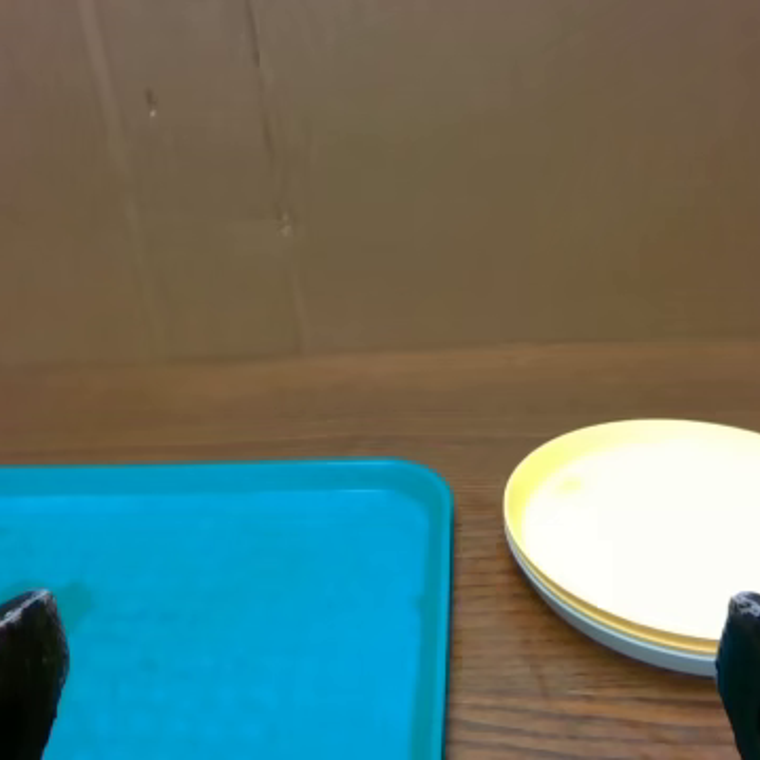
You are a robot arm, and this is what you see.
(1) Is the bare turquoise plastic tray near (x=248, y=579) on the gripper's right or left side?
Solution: Left
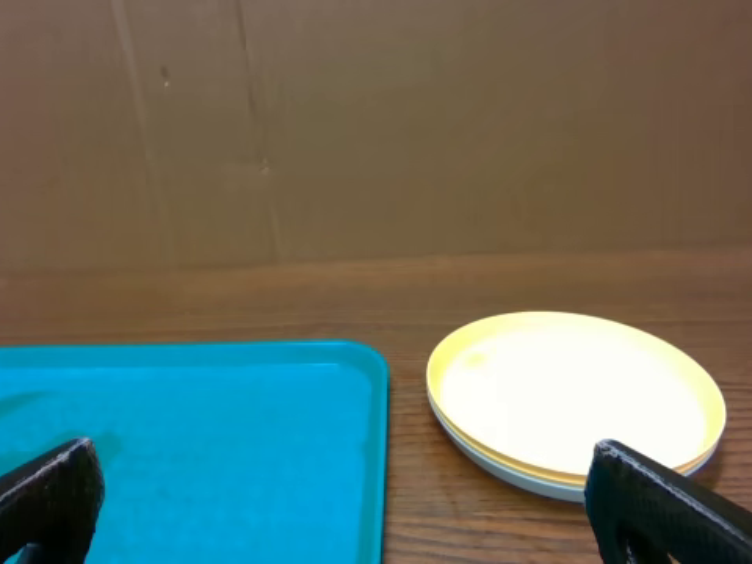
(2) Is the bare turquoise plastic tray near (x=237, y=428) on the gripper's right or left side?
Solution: Left
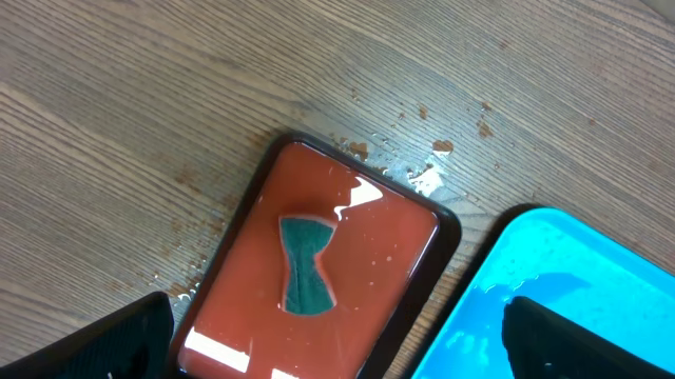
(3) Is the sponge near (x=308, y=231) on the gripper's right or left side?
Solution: Left
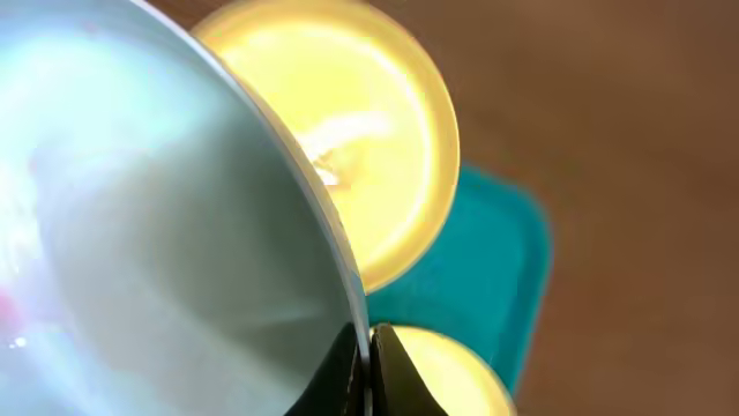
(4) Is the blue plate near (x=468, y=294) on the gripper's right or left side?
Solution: Right
